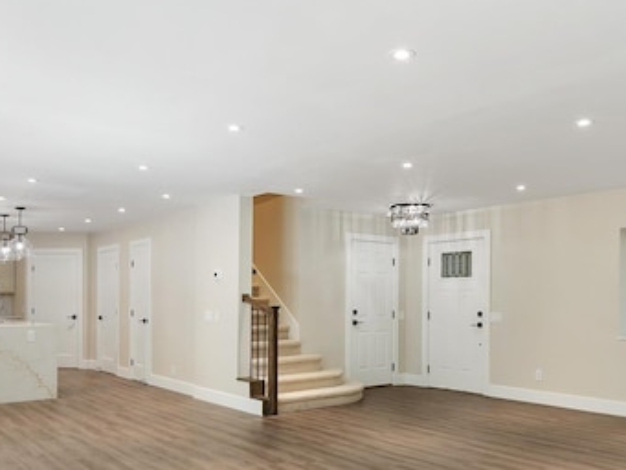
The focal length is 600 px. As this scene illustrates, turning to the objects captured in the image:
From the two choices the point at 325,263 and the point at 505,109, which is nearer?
the point at 505,109

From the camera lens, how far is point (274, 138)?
486 cm

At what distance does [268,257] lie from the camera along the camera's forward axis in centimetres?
921

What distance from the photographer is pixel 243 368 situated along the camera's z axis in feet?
23.5

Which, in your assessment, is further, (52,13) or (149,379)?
(149,379)

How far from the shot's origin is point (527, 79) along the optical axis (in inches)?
141

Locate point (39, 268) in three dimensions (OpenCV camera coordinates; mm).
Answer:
(-5136, 658, 11111)

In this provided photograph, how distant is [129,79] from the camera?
3584 millimetres

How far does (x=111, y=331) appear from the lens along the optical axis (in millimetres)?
10596

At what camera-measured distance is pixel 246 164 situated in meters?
5.76

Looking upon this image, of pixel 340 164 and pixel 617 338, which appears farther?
pixel 617 338

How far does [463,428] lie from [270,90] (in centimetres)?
414

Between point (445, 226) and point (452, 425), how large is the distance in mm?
3518

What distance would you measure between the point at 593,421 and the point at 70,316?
900cm

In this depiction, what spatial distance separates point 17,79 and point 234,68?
130 cm

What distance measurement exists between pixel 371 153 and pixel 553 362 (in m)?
4.05

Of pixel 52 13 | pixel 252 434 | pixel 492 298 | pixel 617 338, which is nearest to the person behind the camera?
pixel 52 13

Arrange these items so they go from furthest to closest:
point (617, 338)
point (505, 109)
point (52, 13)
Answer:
point (617, 338) > point (505, 109) > point (52, 13)

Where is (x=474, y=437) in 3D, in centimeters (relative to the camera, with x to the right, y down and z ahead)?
(158, 199, 569)

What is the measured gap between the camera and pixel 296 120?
4374 millimetres

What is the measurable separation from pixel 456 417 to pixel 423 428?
2.46 ft

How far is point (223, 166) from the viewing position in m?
5.83

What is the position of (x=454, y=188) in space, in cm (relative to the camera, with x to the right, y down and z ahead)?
(160, -51, 692)
